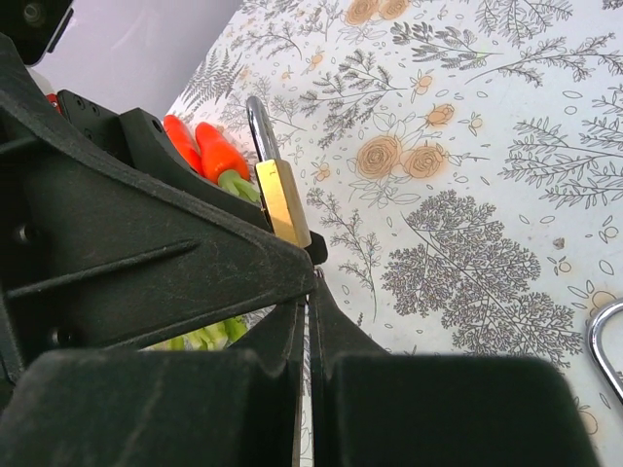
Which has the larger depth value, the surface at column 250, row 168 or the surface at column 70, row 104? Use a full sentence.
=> Of the surface at column 250, row 168 and the surface at column 70, row 104, the one farther from the camera is the surface at column 250, row 168.
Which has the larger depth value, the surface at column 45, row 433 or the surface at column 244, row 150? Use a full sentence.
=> Of the surface at column 45, row 433 and the surface at column 244, row 150, the one farther from the camera is the surface at column 244, row 150.
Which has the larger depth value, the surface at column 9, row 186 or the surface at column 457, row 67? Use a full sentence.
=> Of the surface at column 9, row 186 and the surface at column 457, row 67, the one farther from the camera is the surface at column 457, row 67.
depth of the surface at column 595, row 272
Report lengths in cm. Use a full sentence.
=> The distance between the lens and the surface at column 595, row 272 is 19.8 cm.
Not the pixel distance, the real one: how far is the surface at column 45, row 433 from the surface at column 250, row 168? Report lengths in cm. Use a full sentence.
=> Taking depth into account, the surface at column 45, row 433 and the surface at column 250, row 168 are 38.0 cm apart.
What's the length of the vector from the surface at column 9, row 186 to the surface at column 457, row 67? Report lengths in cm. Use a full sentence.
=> Taking depth into account, the surface at column 9, row 186 and the surface at column 457, row 67 are 29.5 cm apart.
